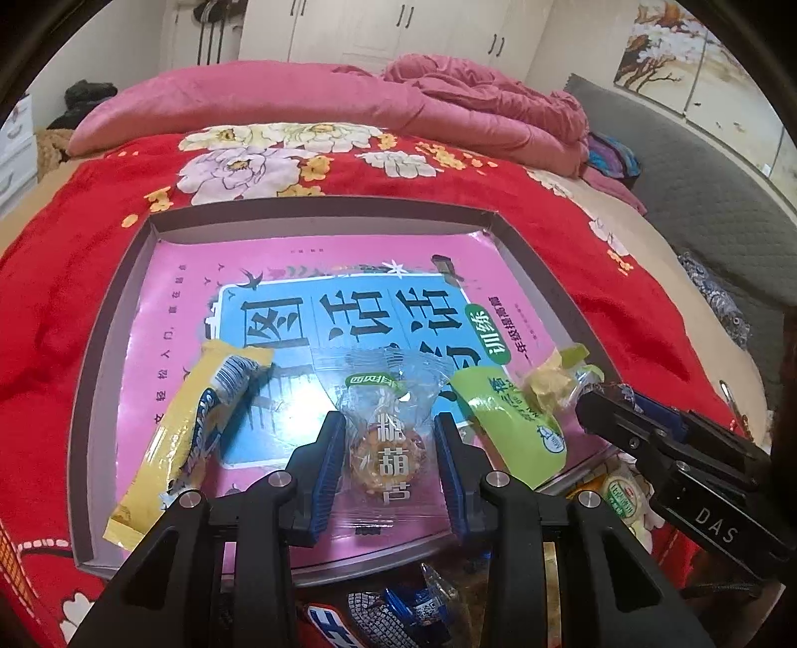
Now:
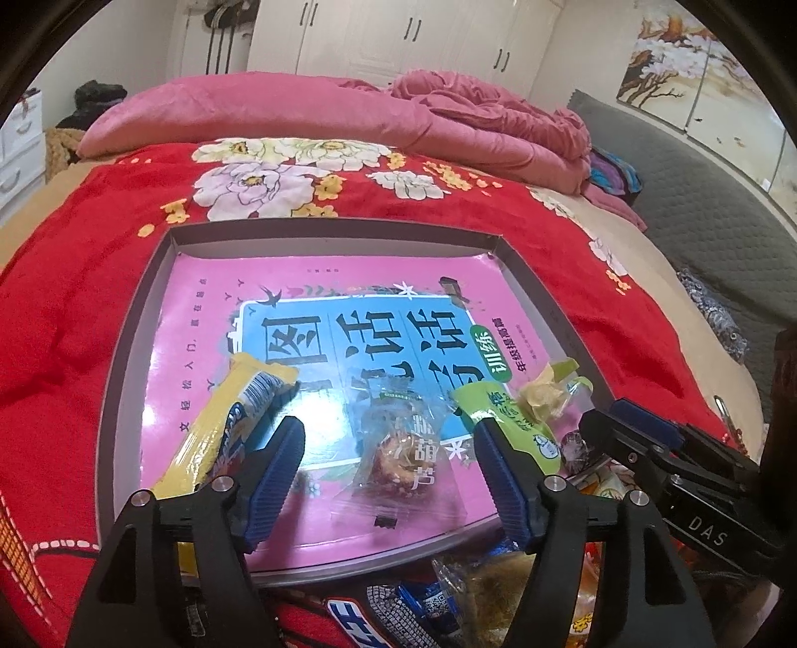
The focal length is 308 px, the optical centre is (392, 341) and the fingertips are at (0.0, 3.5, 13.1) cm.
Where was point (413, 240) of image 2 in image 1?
[404, 217]
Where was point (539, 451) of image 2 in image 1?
[543, 444]
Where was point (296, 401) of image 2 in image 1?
[273, 385]
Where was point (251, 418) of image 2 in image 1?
[225, 405]
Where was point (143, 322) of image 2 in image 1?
[120, 311]
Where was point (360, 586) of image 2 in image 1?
[341, 593]
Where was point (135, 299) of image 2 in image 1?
[111, 288]
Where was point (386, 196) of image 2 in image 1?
[376, 175]
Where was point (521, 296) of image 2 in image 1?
[519, 274]
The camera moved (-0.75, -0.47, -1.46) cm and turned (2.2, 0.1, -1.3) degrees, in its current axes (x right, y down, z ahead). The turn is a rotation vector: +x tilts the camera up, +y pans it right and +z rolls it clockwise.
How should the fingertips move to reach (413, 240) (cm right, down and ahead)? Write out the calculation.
Match in image 1: (404, 217)
Lens distortion: small
Without the rotation = (404, 217) rotated by (-2.2, -0.1, 1.3) degrees = (406, 231)
Parallax in y = 231 − 240 = -9 px, too small to triangulate
Estimated depth ≈ 26.1 cm
Right of the camera ≈ 1.9 cm
Down from the camera ≈ -9.0 cm
Offset = (right, down, depth) − fingertips = (1.9, -9.0, 26.1) − (0.0, 3.5, 13.1) = (1.9, -12.5, 13.0) cm
Between the fingers? no
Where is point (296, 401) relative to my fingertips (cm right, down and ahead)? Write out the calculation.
Match in image 1: (273, 385)
Lens distortion: small
Without the rotation = (273, 385) rotated by (-2.2, -0.1, 1.3) degrees = (271, 394)
Parallax in x = 271 − 296 = -25 px
Pixels from centre = 271 − 392 = -121 px
Depth = (focal length × move right − pixels from centre × move ahead) ÷ parallax = (308 × (-0.75) − (-121) × (-1.46)) ÷ (-25) = (-231 − 176.66) ÷ (-25) = -407.66 ÷ (-25) = 16.3 cm
Right of the camera ≈ -5.4 cm
Down from the camera ≈ 3.3 cm
Offset = (right, down, depth) − fingertips = (-5.4, 3.3, 16.3) − (0.0, 3.5, 13.1) = (-5.4, -0.2, 3.2) cm
Between the fingers? no
